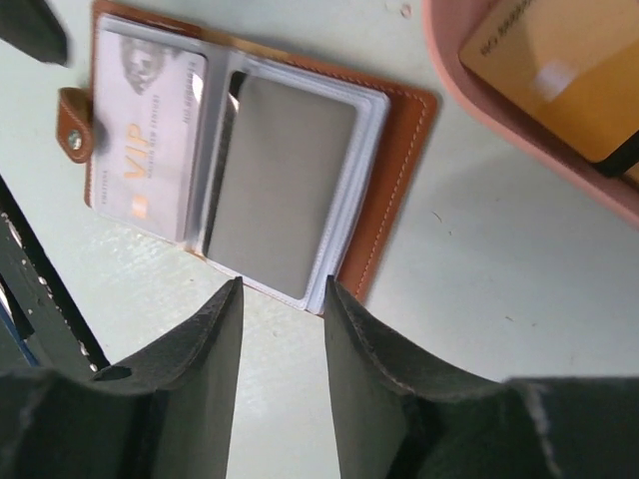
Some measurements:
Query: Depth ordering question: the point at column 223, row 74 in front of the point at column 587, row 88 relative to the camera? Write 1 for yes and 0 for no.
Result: 0
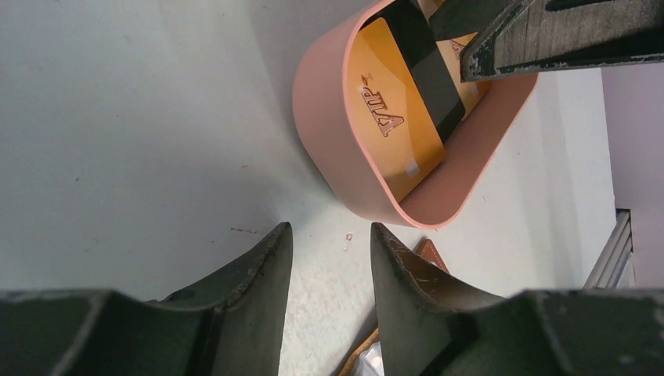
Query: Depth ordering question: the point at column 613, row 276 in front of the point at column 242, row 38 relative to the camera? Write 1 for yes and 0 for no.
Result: 0
